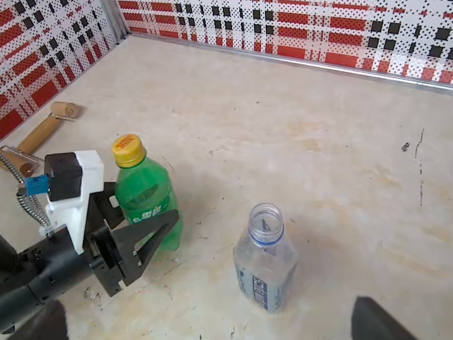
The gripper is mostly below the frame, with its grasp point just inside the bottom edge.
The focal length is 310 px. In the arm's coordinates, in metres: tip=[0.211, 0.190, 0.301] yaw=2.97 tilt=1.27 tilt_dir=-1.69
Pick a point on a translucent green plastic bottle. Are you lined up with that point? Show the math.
Translucent green plastic bottle: at (143, 191)
Spot straight below the gripper: below the picture
Error right in the picture: about -0.108 m
Error up in the picture: about 0.192 m
Picture right, in the arm's axes = (cos(yaw), sin(yaw)) = (cos(2.97), sin(2.97)) = (-0.985, 0.171)
Picture up, in the arm's axes = (-sin(yaw), cos(yaw)) = (-0.171, -0.985)
Move = error right * picture right + error up * picture up = -0.108 * (-0.985, 0.171) + 0.192 * (-0.171, -0.985) = (0.074, -0.208) m
Target = tip + move = (0.211, 0.190) + (0.074, -0.208) = (0.285, -0.018) m
Length of the move = sqrt(0.074^2 + (-0.208)^2) = 0.221 m
Lined up (within 0.02 m)? 0.221 >= 0.02, so no
